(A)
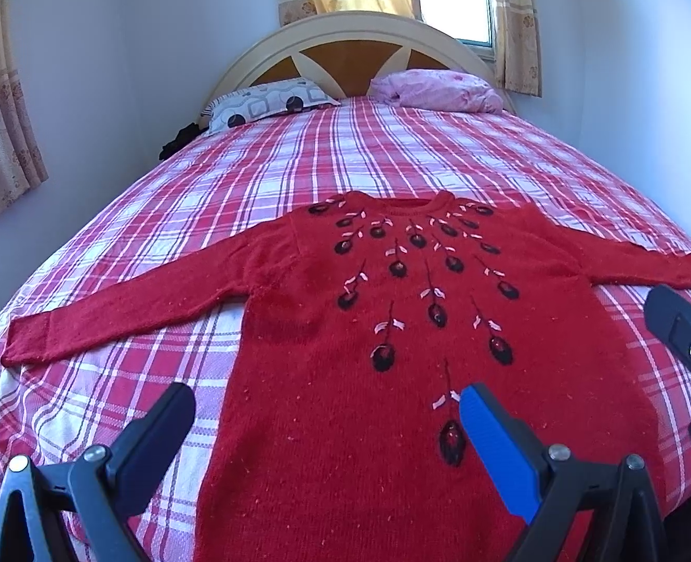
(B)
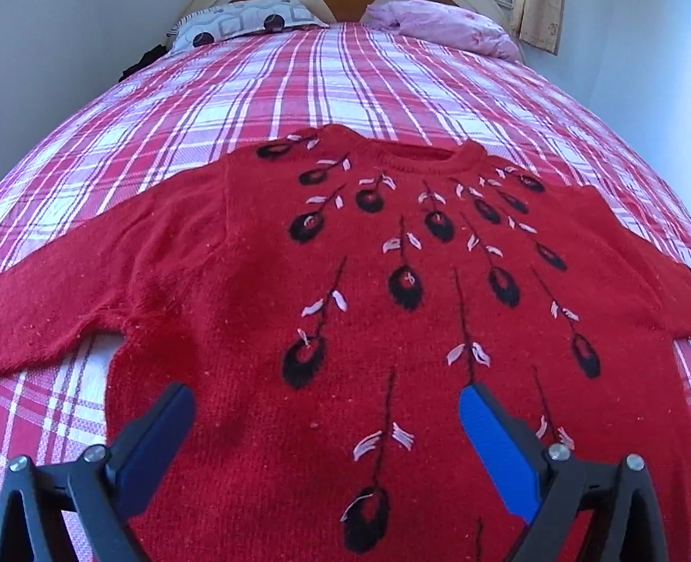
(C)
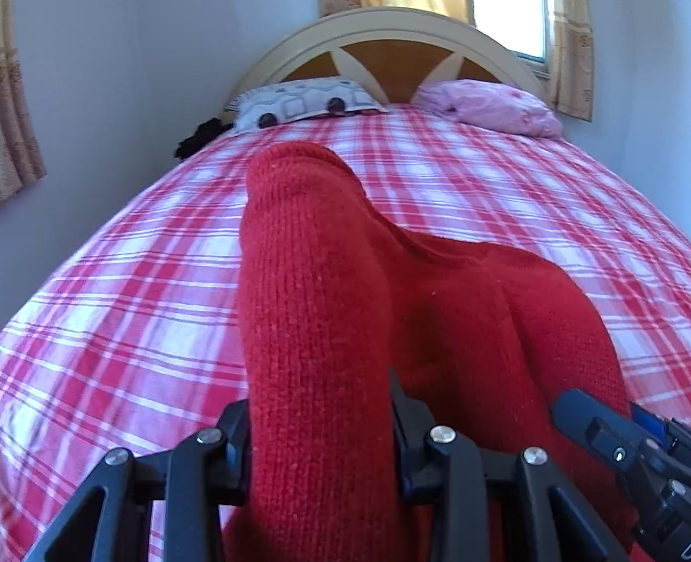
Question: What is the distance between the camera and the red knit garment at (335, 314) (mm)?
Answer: 88

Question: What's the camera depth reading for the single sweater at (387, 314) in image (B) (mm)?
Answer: 159

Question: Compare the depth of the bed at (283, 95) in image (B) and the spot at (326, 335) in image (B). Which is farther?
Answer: bed at (283, 95) in image (B)

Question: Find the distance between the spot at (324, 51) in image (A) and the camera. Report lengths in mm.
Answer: 1383

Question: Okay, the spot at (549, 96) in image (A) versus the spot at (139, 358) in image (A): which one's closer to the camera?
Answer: spot at (139, 358) in image (A)

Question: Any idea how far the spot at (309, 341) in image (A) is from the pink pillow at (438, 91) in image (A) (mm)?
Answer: 1249

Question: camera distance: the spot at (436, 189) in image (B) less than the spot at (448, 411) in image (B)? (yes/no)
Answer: No

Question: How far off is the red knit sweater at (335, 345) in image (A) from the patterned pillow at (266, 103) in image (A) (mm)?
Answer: 1281

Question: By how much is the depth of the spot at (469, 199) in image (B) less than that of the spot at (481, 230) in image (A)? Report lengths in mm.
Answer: 150

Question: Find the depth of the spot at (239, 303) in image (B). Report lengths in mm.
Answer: 155

